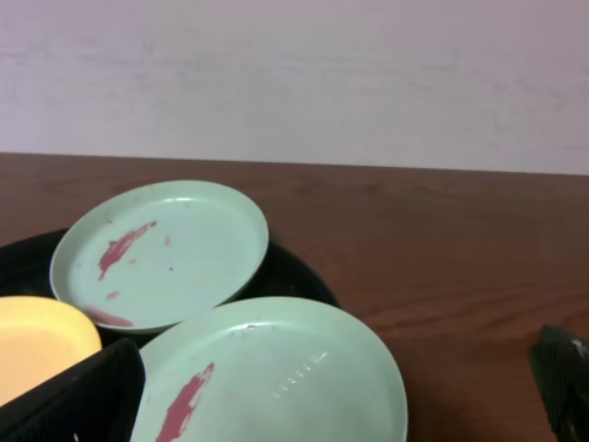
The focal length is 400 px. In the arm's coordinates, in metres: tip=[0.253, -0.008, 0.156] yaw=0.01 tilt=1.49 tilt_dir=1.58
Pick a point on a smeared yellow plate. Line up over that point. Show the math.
Smeared yellow plate: pixel (12, 338)
Where the gripper would land: below the image
Gap right in the image ≈ -0.222 m
Gap up in the image ≈ 0.139 m
Image right, in the arm's axes = (cos(yaw), sin(yaw)) = (cos(0.01), sin(0.01)) = (1.000, 0.010)
Image up, in the arm's axes = (-sin(yaw), cos(yaw)) = (-0.010, 1.000)
Move = gap right * image right + gap up * image up = -0.222 * (1.000, 0.010) + 0.139 * (-0.010, 1.000) = (-0.223, 0.137) m
New position = tip + move = (0.253, -0.008) + (-0.223, 0.137) = (0.030, 0.129) m
Length of the move = sqrt((-0.223)^2 + 0.137^2) = 0.262 m
Lined up to begin with (within 0.02 m)? 0.262 >= 0.02, so no
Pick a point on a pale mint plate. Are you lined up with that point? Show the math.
Pale mint plate: pixel (160, 255)
Where the gripper would land: below the image
Gap right in the image ≈ -0.147 m
Gap up in the image ≈ 0.233 m
Image right, in the arm's axes = (cos(yaw), sin(yaw)) = (cos(0.01), sin(0.01)) = (1.000, 0.010)
Image up, in the arm's axes = (-sin(yaw), cos(yaw)) = (-0.010, 1.000)
Move = gap right * image right + gap up * image up = -0.147 * (1.000, 0.010) + 0.233 * (-0.010, 1.000) = (-0.149, 0.232) m
New position = tip + move = (0.253, -0.008) + (-0.149, 0.232) = (0.104, 0.224) m
Length of the move = sqrt((-0.149)^2 + 0.232^2) = 0.276 m
Lined up (within 0.02 m)? 0.276 >= 0.02, so no
